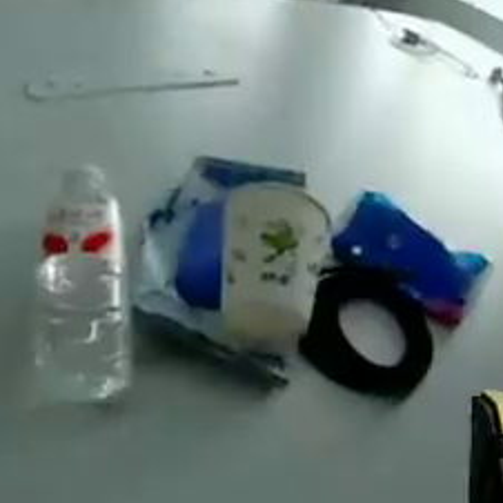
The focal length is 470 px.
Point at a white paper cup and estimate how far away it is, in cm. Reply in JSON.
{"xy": [279, 225], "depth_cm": 27.7}
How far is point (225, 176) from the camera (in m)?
0.42
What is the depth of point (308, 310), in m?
0.26
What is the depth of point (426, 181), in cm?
52.0
